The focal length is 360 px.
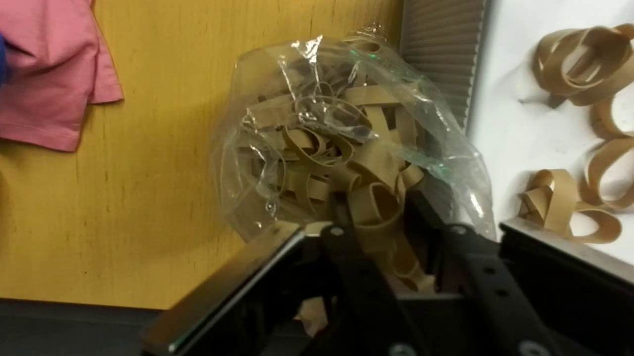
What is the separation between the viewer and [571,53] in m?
0.196

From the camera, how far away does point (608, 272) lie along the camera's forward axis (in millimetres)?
98

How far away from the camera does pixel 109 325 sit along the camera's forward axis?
17.65 inches

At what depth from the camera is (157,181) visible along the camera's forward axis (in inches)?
15.55

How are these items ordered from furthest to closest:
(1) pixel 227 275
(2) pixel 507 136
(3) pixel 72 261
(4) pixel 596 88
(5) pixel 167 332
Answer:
(3) pixel 72 261
(2) pixel 507 136
(4) pixel 596 88
(1) pixel 227 275
(5) pixel 167 332

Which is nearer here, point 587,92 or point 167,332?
point 167,332

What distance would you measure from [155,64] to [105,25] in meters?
0.056

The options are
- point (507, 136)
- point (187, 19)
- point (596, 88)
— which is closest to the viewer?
point (596, 88)

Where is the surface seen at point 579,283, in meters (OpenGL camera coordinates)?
(0.075, -0.030, -0.103)

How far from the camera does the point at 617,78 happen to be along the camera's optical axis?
0.192 meters

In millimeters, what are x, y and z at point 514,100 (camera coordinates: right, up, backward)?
(119, 46, -218)

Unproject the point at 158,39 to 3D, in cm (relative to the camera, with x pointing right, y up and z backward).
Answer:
(-15.3, 13.6, -35.5)

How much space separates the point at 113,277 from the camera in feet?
1.398

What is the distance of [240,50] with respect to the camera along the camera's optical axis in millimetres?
359

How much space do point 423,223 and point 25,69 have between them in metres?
0.358

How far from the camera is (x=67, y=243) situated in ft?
1.358

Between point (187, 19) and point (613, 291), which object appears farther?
point (187, 19)

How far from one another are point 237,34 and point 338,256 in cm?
30.7

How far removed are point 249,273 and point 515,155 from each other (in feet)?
0.641

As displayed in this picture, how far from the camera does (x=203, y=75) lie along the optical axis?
1.196ft

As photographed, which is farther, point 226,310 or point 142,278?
point 142,278

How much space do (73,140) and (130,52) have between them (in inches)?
4.28

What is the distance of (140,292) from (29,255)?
0.131 m
